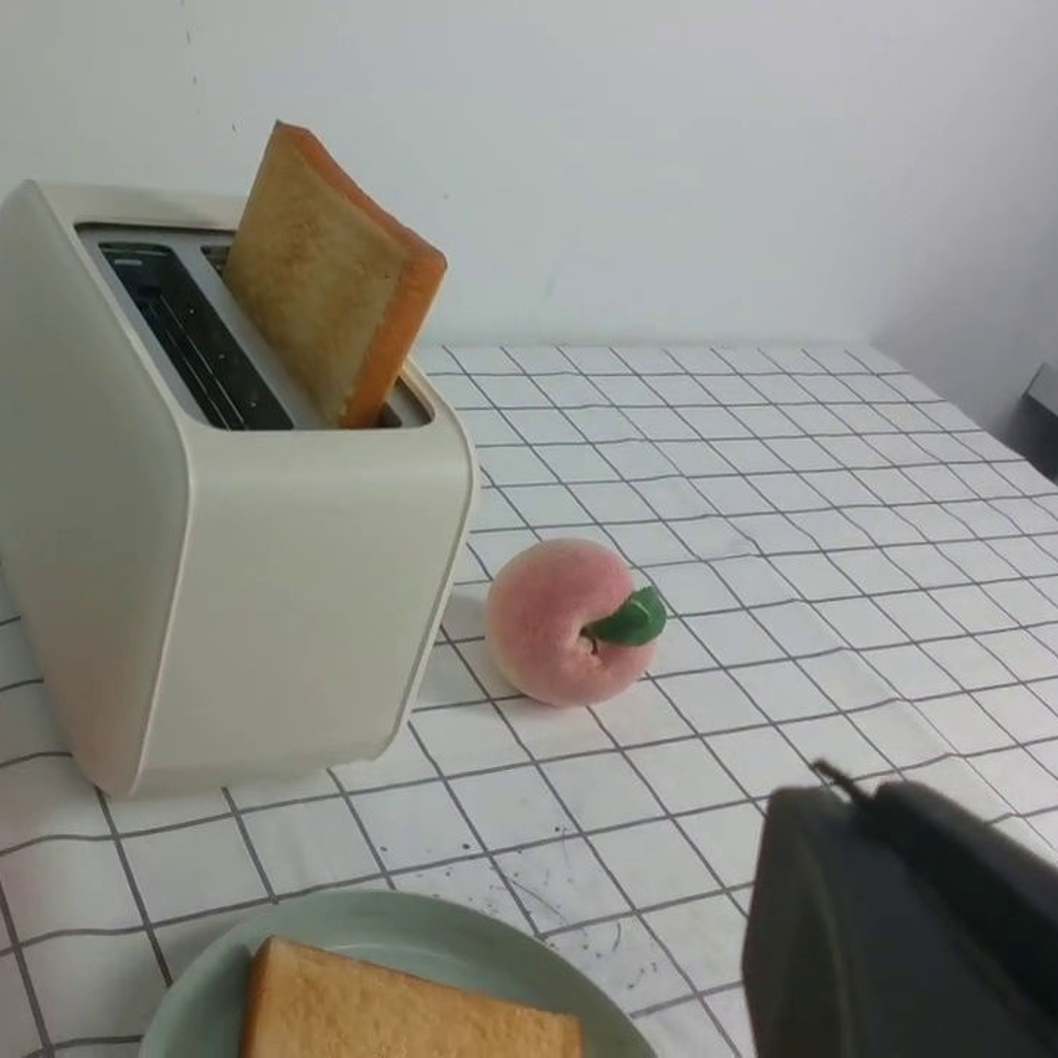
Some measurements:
Would panning the wrist camera slightly left bring the bread machine at pixel (225, 534) nearer the image centre?
[A] yes
[B] no
Answer:
A
If both were moved onto an empty tray, which would take up less of its surface, the bread machine at pixel (225, 534) or the peach?
[A] the peach
[B] the bread machine
Answer:
A
Lit by the same flash from equal distance, which of the bread machine at pixel (225, 534) or the peach would block less of the light?
[A] the peach
[B] the bread machine
Answer:
A
